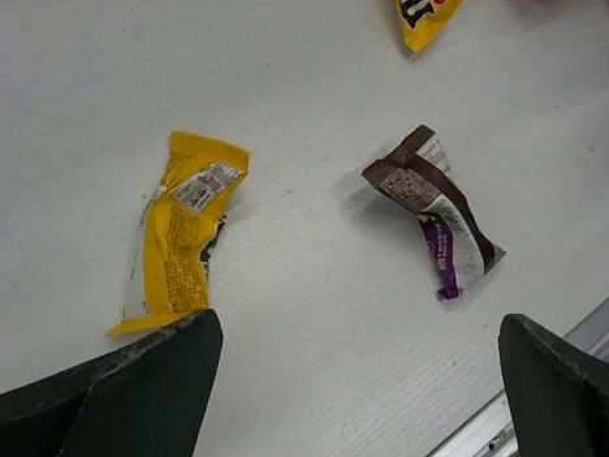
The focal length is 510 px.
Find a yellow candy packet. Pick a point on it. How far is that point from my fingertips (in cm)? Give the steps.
Where the fingertips would meet: pixel (356, 324), depth ≈ 14.9 cm
Yellow candy packet: pixel (184, 219), depth ≈ 31.0 cm
Ahead = object depth - fingertip depth = 31.0 - 14.9 = 16.1 cm
Right of the fingertips ≈ -11.1 cm
Down from the fingertips ≈ -4.5 cm
Straight-line distance = √(ahead² + right² + down²) = √(16.1² + (-11.1)² + (-4.5)²) = 20.1 cm
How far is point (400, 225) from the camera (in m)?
0.376
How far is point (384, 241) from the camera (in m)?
0.370
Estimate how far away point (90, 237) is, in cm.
31.5
